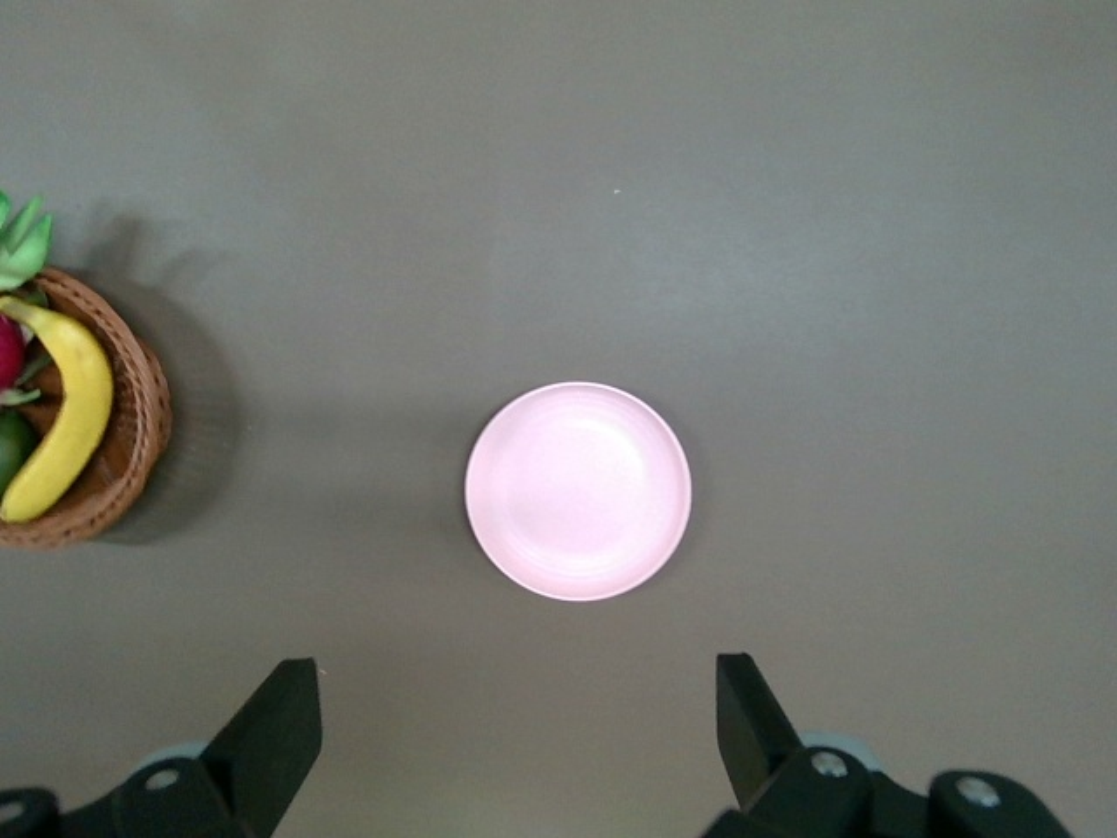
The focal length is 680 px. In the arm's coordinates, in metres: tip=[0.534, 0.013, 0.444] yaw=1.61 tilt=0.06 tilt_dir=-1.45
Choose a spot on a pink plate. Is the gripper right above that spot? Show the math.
Pink plate: at (576, 475)
Going straight down, the gripper lands at: (576, 429)
Error right in the picture ≈ 0.000 m
Error up in the picture ≈ -0.041 m
Picture right, in the arm's axes = (cos(yaw), sin(yaw)) = (cos(1.61), sin(1.61)) = (-0.039, 0.999)
Picture up, in the arm's axes = (-sin(yaw), cos(yaw)) = (-0.999, -0.039)
Move = error right * picture right + error up * picture up = 0.000 * (-0.039, 0.999) + (-0.041) * (-0.999, -0.039) = (0.041, 0.002) m
New position = tip + move = (0.534, 0.013) + (0.041, 0.002) = (0.575, 0.015) m
Distance to move = sqrt(0.041^2 + 0.002^2) = 0.041 m
Lined up (within 0.02 m)? 0.041 >= 0.02, so no
